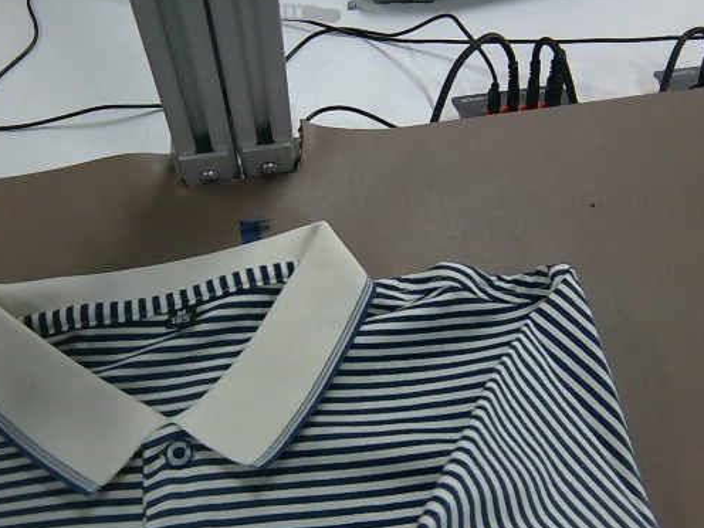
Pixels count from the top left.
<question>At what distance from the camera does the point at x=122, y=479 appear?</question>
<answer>271 millimetres.</answer>
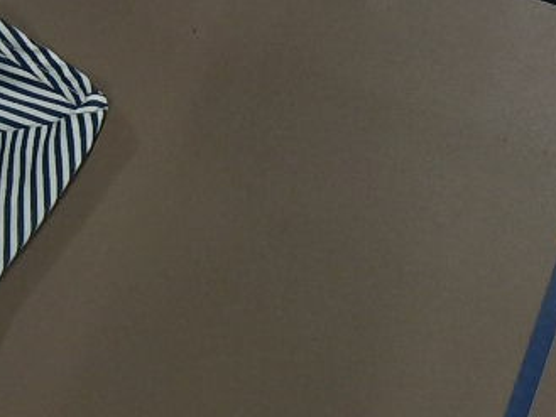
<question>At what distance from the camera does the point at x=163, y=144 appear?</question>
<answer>394 millimetres.</answer>
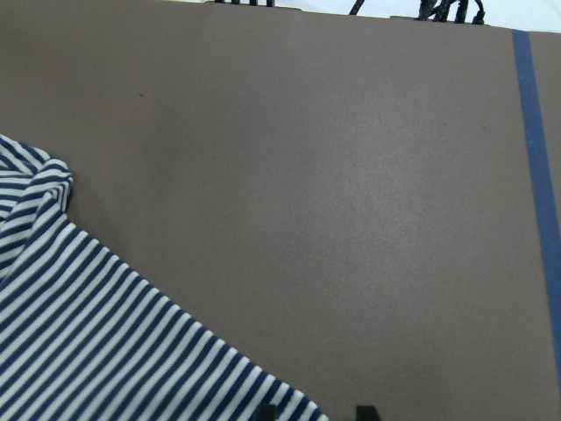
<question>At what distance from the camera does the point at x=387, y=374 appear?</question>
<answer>167 millimetres.</answer>
